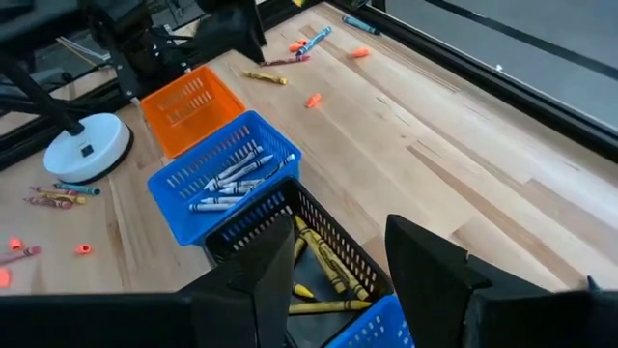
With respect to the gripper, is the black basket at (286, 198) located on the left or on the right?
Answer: I'd say left.
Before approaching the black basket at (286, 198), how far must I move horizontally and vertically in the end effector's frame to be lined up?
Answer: It's 4.2 cm to the left and 8.9 cm down in the gripper's frame.
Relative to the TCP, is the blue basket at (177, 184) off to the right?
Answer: no
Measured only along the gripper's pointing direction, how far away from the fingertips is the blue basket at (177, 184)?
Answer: 25.7 cm along the approach axis.
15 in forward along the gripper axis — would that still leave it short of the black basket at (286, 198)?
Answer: no
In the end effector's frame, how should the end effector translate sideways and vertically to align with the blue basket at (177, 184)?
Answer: Aligning the claw with the blue basket at (177, 184) in the gripper frame takes 18.0 cm to the left and 9.0 cm down.
